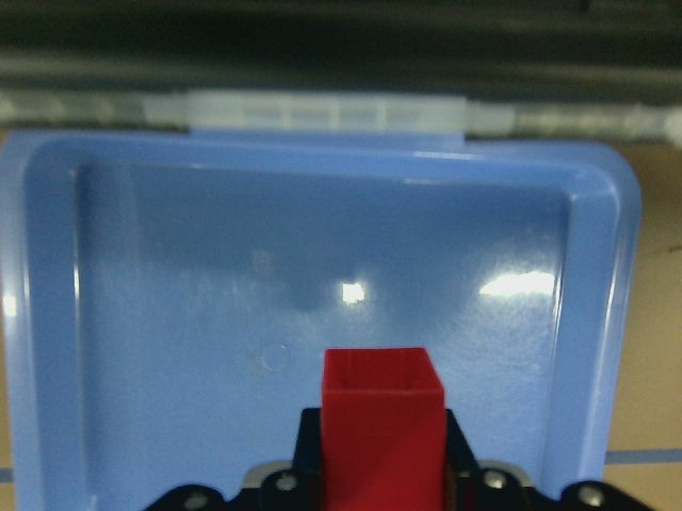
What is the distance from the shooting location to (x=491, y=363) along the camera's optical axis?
303 mm

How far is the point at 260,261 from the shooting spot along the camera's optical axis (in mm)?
282

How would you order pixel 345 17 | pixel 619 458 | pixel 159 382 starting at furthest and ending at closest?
pixel 619 458, pixel 159 382, pixel 345 17

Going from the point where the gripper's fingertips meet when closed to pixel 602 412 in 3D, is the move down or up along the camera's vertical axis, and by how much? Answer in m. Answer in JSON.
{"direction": "down", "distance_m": 0.033}

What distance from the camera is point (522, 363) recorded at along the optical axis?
0.998 ft

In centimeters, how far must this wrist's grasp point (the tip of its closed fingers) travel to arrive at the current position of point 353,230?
14.2

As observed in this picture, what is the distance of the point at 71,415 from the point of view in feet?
0.928

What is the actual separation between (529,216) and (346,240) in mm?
108

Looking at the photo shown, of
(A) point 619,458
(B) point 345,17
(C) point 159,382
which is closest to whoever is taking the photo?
(B) point 345,17

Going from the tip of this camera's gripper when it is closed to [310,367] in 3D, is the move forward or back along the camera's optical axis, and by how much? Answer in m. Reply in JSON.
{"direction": "forward", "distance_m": 0.133}

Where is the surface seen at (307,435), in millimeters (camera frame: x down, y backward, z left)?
(51, -138, 11)

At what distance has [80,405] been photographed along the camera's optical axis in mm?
286

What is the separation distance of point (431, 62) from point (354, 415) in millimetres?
91

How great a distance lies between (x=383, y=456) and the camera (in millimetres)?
134

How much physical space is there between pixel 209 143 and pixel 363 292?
11.9 cm

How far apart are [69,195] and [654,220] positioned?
1.104 ft

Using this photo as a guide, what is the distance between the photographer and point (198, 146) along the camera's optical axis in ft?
0.819

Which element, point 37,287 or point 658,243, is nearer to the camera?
point 37,287

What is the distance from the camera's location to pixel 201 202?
27.4 cm

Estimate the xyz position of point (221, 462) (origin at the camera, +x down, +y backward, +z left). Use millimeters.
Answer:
(126, -299, 76)

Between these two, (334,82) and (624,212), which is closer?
(334,82)

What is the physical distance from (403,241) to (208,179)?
0.377 ft

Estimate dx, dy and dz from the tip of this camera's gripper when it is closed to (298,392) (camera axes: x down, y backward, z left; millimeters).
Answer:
(24, -136, 40)

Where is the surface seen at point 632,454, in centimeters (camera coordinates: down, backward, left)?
(13.0, -31.9, -18.6)

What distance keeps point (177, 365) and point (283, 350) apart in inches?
2.45

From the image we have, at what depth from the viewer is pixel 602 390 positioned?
28.4 cm

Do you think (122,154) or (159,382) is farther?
(159,382)
